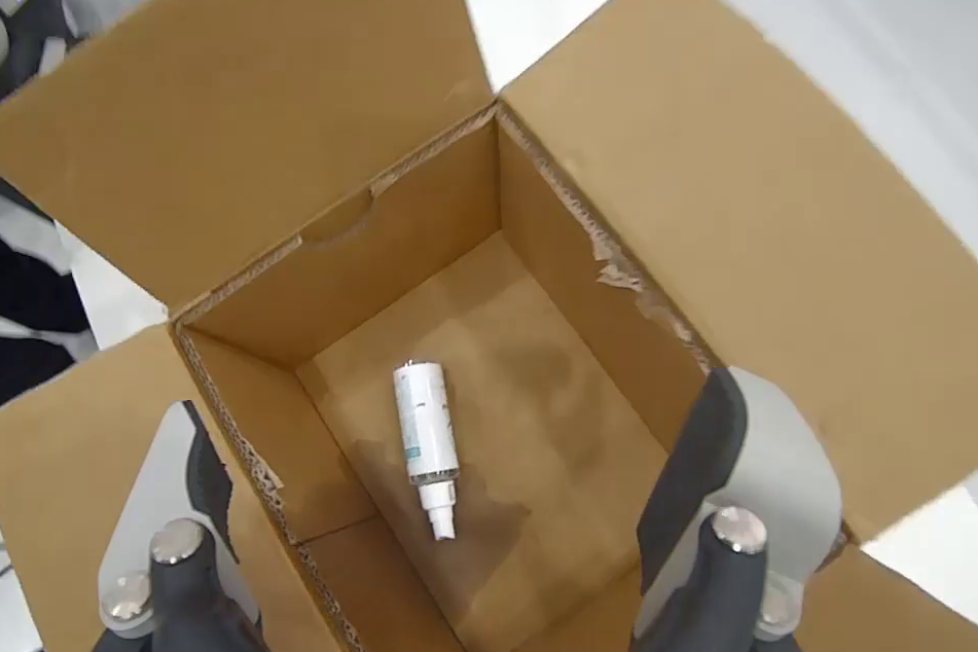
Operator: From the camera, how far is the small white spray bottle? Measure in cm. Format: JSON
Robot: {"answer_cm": 37.2}
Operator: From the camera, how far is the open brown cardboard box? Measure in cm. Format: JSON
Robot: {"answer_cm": 24.2}
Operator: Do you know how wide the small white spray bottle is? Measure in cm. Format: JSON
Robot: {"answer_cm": 3.8}
